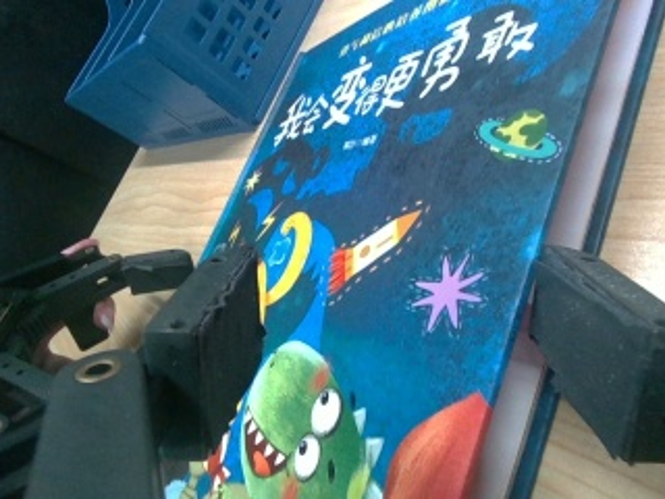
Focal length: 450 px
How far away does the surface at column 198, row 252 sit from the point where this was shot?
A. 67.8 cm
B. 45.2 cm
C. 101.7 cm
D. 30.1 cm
D
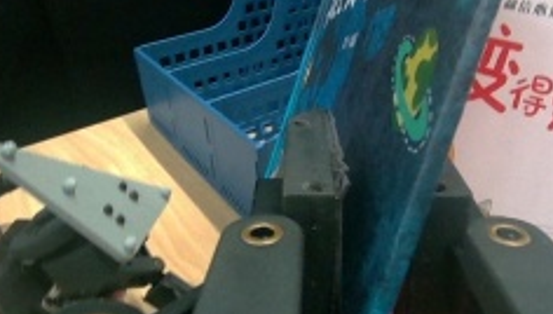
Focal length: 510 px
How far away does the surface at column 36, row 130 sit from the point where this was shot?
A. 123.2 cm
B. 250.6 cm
A
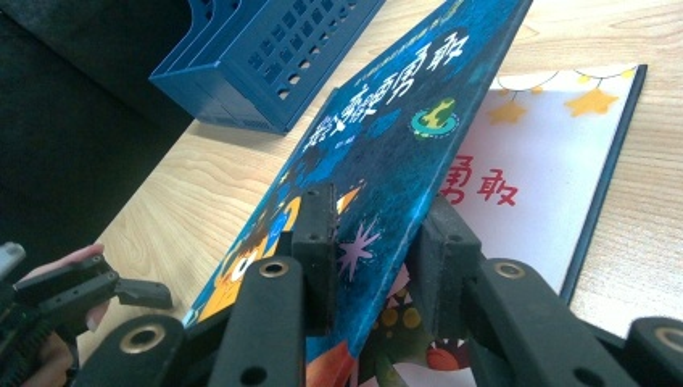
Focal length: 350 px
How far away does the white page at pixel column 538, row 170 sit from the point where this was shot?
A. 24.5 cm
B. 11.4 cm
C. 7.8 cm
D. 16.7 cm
D
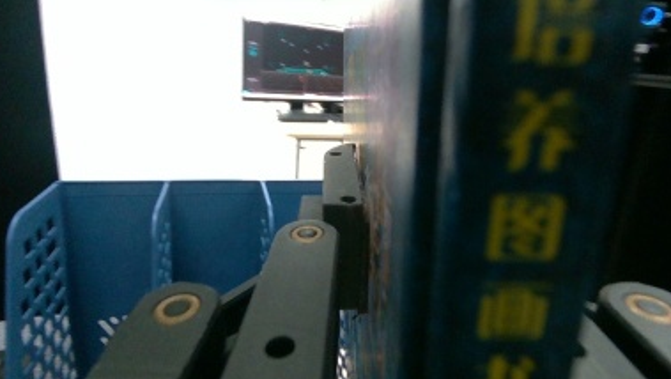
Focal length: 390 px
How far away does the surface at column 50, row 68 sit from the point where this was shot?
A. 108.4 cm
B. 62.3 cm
A
